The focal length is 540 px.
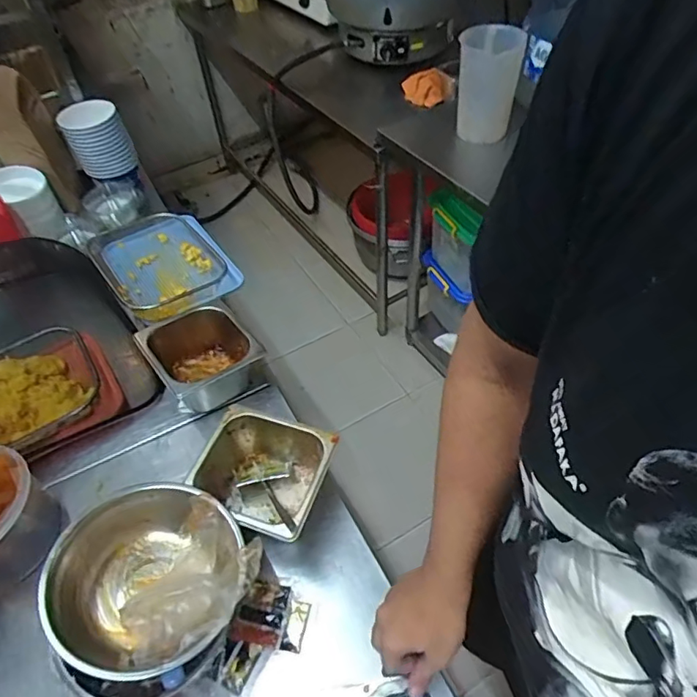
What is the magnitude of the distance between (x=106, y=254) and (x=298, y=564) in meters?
0.810

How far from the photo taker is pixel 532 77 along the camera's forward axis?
1.232 meters

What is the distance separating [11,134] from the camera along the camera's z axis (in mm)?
1157

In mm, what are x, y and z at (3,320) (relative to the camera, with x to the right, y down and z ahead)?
(-716, -58, 1112)

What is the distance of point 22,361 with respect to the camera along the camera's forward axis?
92.3 centimetres

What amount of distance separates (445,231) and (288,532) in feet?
3.626

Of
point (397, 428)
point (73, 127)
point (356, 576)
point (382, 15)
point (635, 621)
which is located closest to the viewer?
point (635, 621)

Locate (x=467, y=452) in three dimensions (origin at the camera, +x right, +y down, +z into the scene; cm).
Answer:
(10.7, 9.4, 48.1)

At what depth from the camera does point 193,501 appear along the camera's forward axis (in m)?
0.655

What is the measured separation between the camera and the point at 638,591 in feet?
0.862

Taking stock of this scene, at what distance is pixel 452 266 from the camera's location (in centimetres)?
159.9

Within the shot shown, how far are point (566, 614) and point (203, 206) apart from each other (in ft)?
8.236

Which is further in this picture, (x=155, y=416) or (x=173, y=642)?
(x=155, y=416)

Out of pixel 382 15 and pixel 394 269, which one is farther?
pixel 394 269

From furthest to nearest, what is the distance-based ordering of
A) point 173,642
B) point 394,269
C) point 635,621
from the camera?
point 394,269
point 173,642
point 635,621

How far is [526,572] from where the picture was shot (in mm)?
371

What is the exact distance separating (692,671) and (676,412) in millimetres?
140

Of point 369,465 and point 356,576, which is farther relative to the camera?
point 369,465

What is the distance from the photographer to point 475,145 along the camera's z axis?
1305mm

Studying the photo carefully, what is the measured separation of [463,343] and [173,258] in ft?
2.913

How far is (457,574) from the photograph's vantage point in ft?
1.789

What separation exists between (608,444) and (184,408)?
0.723m

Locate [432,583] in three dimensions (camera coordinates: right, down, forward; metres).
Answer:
(0.087, 0.244, 0.556)
